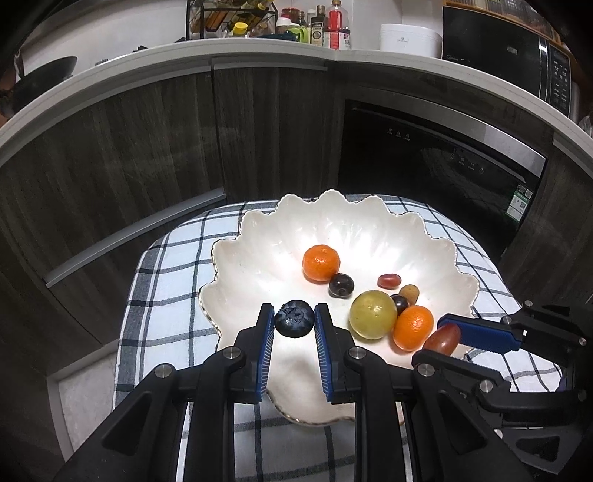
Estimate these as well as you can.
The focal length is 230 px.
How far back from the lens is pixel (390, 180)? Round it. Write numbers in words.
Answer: Twenty-four inches.
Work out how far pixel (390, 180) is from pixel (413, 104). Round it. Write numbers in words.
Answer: Ten inches.
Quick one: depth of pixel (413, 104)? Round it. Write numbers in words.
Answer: Sixteen inches.
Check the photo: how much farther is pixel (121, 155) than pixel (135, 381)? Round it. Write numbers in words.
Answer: Seven inches.
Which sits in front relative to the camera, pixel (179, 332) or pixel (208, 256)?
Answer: Pixel (179, 332).
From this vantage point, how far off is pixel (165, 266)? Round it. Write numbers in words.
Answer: Eleven inches.
